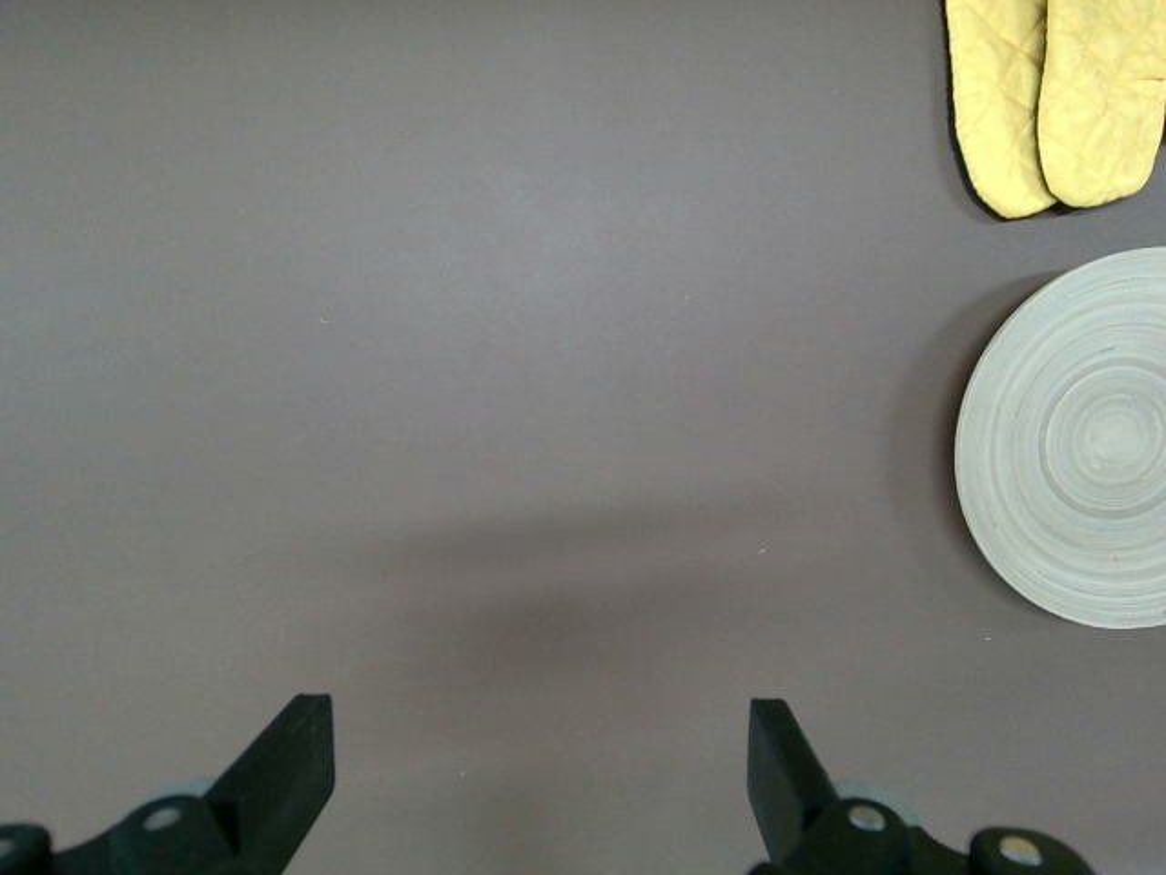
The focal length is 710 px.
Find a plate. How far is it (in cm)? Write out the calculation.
Position in the image: (1063, 414)
Opposite edges: (1060, 277), (1060, 615)
Size in the image = 615 − 277 = 338 px
Physical size ≈ 26.5 cm
Distance = focal length × physical size / size in the image = 710 × 26.5 / 338 = 55.7 cm
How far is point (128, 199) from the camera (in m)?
0.523
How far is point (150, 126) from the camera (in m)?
0.517
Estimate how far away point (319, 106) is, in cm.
51.9
